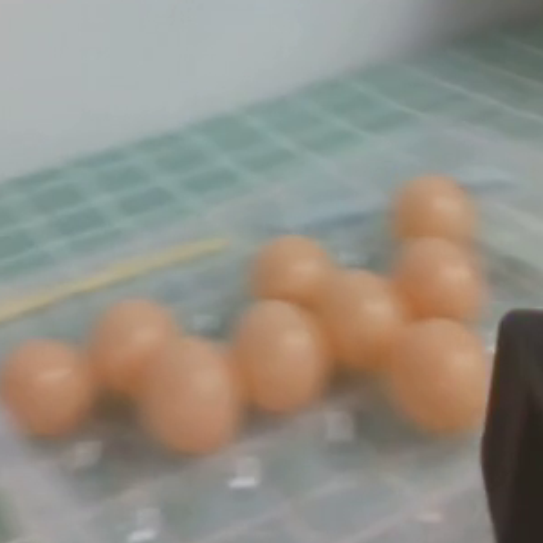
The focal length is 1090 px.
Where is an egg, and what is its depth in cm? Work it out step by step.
Position in the image: (46, 381)
Edges: (46, 340), (46, 435)
Apparent size = 435 - 340 = 95 px
Actual size ≈ 4.1 cm
Distance from the camera = focal length · actual size / apparent size = 1090 · 4.1 / 95 = 47.0 cm
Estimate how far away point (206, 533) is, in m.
0.419
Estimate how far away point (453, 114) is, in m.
0.752
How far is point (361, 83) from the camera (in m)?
0.834
